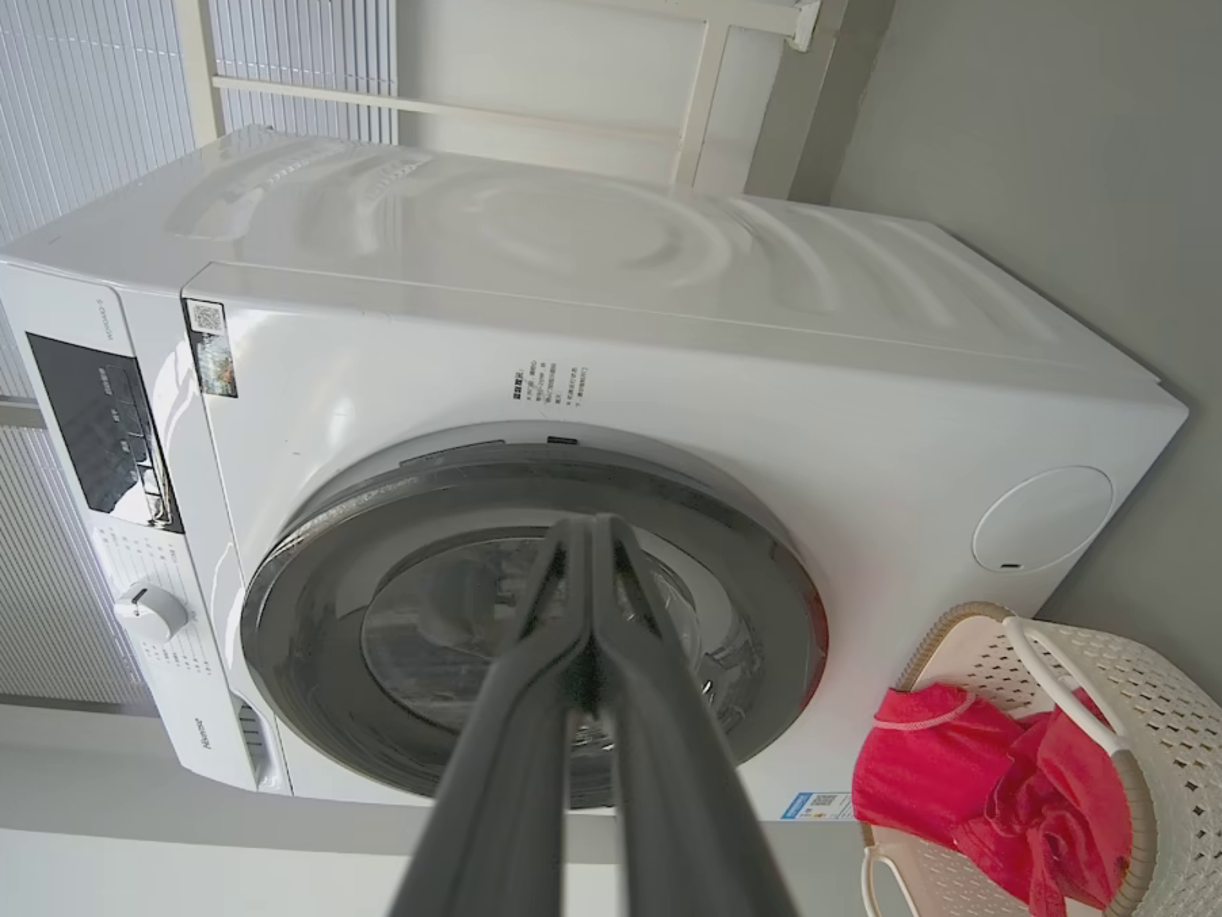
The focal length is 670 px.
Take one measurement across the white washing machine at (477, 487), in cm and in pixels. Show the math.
True span ≈ 78.0 cm
Endpoints: (51, 433), (1070, 564)
Span in pixels = √((1070 − 51)² + (564 − 433)²) = 1027 px
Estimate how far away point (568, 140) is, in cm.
130.1
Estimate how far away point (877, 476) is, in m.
0.47
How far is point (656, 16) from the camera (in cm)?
117.2
